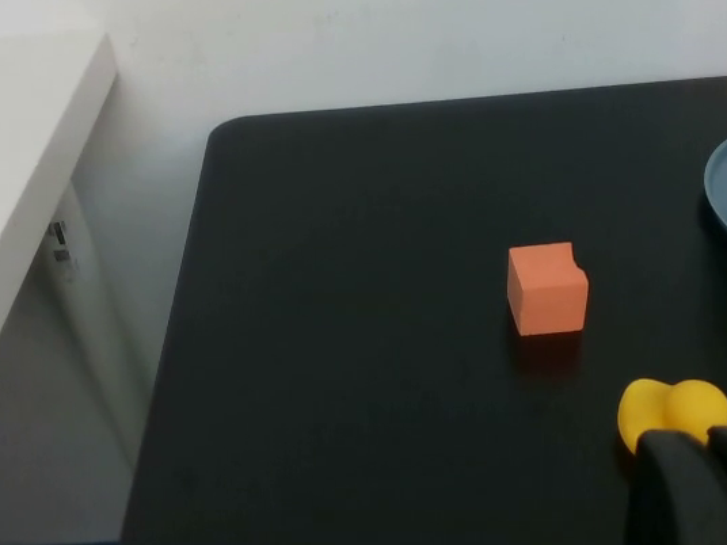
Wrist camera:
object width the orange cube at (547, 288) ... 0.048 metres.
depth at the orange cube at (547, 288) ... 0.468 metres.
